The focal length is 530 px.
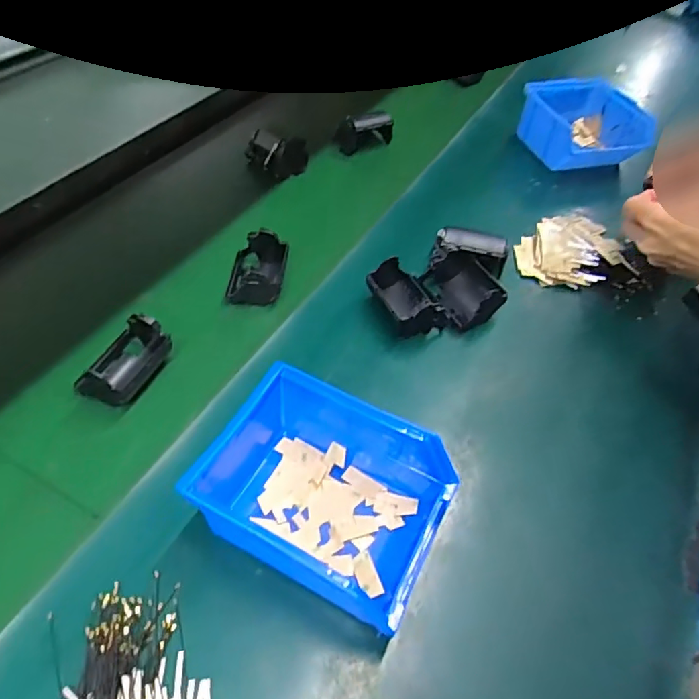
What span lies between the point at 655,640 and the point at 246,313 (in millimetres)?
398

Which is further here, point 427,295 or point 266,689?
point 427,295

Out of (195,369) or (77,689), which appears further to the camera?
(195,369)

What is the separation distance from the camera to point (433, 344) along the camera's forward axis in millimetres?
486

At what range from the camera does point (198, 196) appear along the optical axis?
0.64 metres

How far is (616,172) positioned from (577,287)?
0.26 meters

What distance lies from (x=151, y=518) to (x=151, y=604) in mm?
53

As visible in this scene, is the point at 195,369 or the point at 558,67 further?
the point at 558,67

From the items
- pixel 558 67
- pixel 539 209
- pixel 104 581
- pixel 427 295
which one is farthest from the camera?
pixel 558 67

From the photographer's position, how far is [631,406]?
443mm

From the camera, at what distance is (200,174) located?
2.156ft

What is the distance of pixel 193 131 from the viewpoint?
707 millimetres

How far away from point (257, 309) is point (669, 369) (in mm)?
375

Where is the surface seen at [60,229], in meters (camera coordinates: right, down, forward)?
(-0.306, -0.127, 0.563)

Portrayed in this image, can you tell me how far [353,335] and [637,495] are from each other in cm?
25.4

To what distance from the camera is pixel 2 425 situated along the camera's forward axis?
408mm

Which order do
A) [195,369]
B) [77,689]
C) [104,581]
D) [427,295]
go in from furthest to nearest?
[427,295]
[195,369]
[104,581]
[77,689]

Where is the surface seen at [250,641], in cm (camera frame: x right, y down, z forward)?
(-5.8, 17.2, 31.3)

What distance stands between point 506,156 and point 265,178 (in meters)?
0.31

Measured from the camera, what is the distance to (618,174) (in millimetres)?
677

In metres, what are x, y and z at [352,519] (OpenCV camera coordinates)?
(0.002, 0.114, 0.358)

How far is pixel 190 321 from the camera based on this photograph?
0.49 metres

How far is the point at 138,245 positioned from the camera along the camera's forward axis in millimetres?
568
